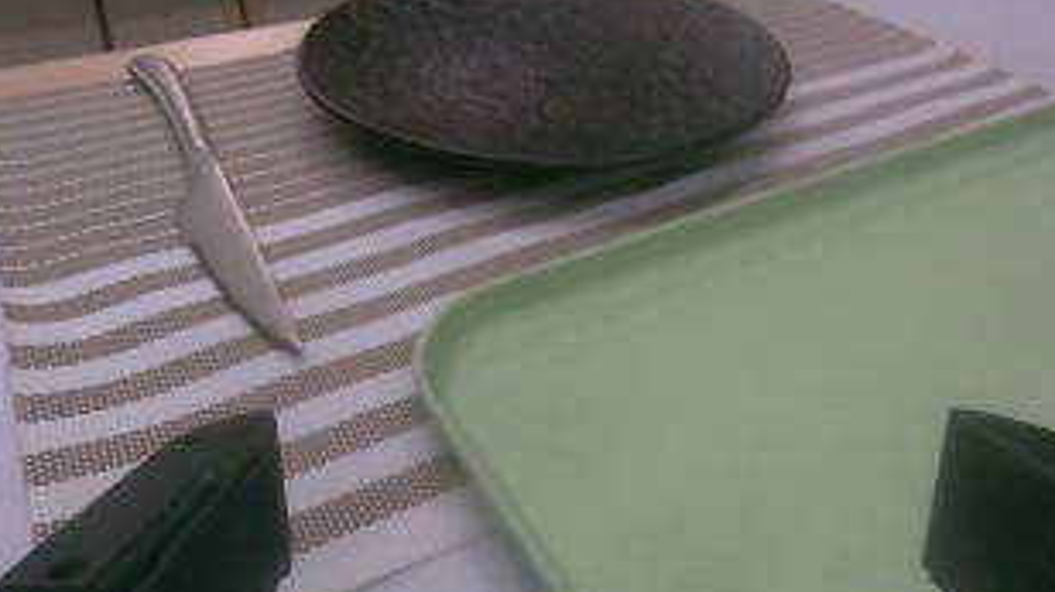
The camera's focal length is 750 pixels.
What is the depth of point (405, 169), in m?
0.285
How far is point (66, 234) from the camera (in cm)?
25.0
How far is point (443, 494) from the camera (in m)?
0.181
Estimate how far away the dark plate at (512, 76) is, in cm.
30.6
